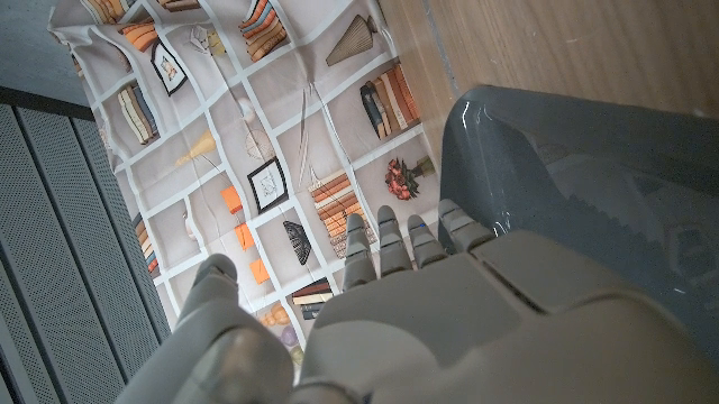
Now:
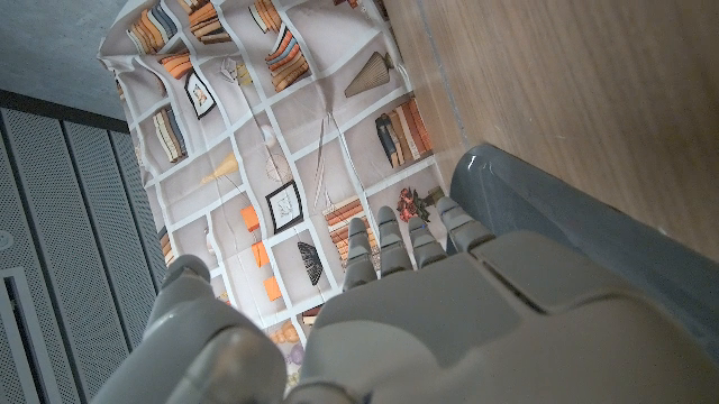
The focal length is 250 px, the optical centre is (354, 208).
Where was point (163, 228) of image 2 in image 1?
[138, 215]
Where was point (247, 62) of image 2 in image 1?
[219, 30]
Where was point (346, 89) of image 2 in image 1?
[328, 56]
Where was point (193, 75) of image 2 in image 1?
[160, 46]
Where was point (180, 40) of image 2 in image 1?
[142, 8]
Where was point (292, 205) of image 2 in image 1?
[276, 183]
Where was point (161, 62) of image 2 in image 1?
[121, 32]
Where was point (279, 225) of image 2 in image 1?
[263, 204]
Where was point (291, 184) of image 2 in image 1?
[274, 161]
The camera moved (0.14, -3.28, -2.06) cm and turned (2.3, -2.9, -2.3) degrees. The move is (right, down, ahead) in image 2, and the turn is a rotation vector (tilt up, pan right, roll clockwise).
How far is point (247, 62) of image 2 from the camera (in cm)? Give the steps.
Same point in image 1: (219, 30)
Lens distortion: small, but non-square pixels can throw off triangulation
Estimated depth ≈ 69.2 cm
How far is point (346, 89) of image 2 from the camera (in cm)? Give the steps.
Same point in image 1: (328, 56)
Lens distortion: small, but non-square pixels can throw off triangulation
Estimated depth ≈ 65.2 cm
